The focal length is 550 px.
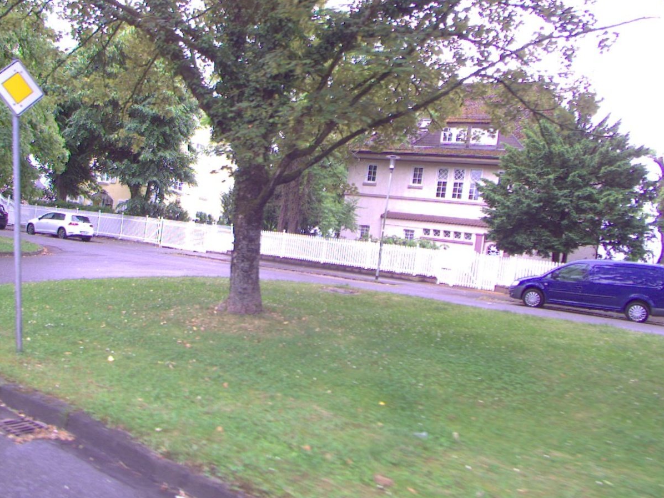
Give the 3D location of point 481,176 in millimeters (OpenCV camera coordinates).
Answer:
(8465, -3969, 31730)

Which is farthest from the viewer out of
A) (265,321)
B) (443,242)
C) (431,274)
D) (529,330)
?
(443,242)

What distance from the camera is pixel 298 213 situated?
2970 centimetres

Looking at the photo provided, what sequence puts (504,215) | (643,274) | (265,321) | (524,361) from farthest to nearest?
(504,215) → (643,274) → (265,321) → (524,361)

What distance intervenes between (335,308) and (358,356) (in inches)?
160

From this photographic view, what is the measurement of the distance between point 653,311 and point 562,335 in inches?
339

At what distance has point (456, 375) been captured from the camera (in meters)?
6.77

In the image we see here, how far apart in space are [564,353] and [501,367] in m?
1.94

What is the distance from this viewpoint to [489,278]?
2478cm

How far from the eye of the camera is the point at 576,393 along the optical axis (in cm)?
671

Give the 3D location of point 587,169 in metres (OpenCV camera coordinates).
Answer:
(10.25, -3.07, 22.73)

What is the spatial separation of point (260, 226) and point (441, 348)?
3.36 metres

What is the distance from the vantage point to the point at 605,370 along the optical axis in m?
7.82

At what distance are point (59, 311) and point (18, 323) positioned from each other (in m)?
1.36

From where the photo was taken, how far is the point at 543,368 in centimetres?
766

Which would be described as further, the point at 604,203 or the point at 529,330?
the point at 604,203

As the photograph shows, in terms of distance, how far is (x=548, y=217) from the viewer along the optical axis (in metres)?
22.9

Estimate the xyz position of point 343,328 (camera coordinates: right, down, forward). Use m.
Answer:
(0.18, 1.27, 9.14)

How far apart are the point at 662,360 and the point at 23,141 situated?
16031 millimetres

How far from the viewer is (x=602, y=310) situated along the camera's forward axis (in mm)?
17715

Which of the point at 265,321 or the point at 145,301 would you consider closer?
the point at 265,321

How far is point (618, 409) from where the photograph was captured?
20.0 feet
